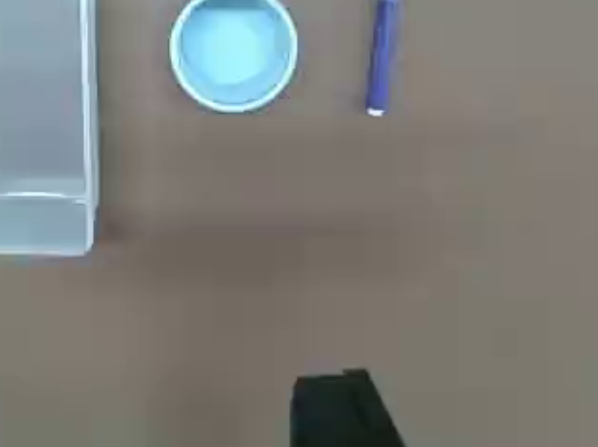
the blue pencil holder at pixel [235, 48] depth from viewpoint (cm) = 60.2
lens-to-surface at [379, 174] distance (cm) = 65.8
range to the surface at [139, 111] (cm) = 61.0
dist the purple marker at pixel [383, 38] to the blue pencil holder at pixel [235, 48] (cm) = 12.2
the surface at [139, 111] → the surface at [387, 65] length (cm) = 21.1
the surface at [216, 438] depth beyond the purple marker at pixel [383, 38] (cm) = 11.3
